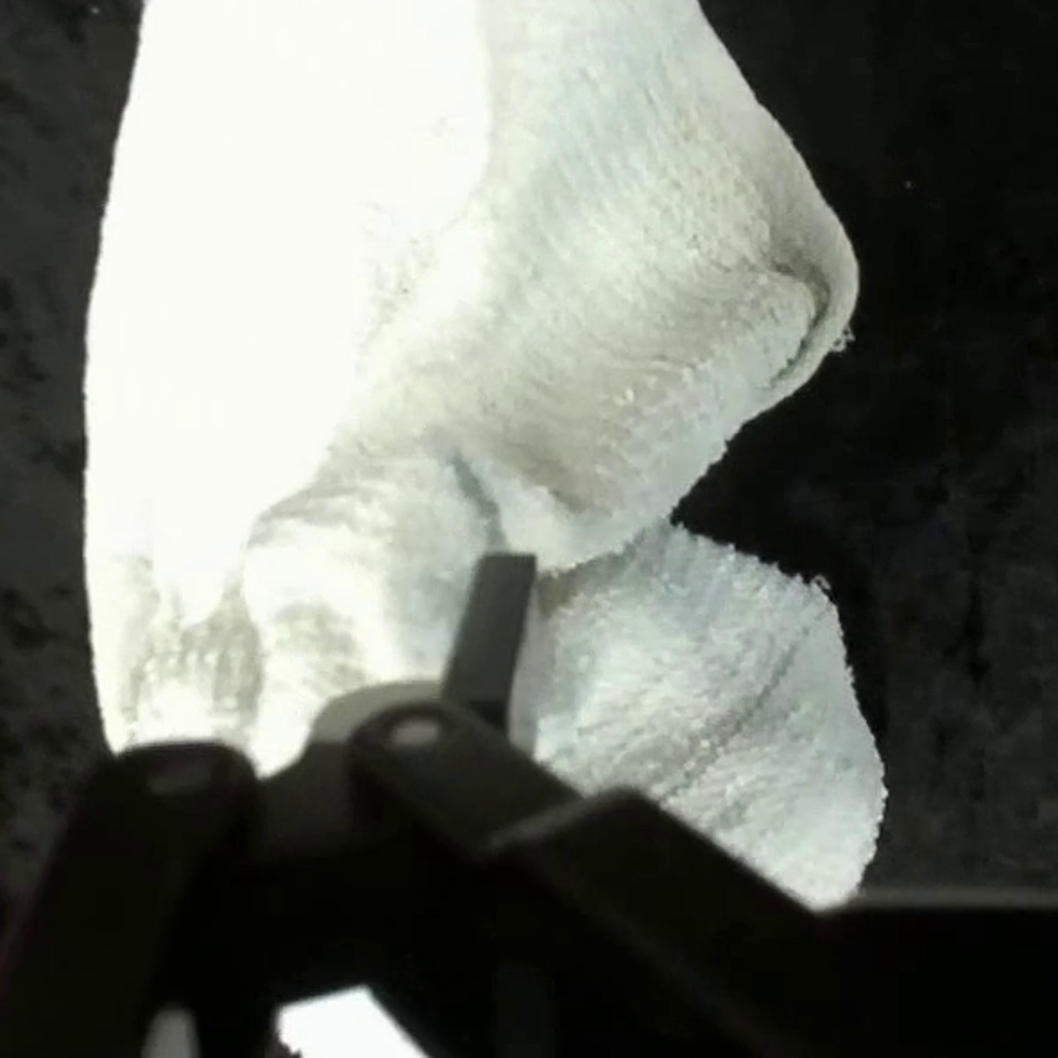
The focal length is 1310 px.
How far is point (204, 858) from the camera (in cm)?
9.6
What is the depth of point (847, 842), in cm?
22.7
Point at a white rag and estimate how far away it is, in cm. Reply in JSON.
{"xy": [477, 264], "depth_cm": 21.7}
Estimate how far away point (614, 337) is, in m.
0.221
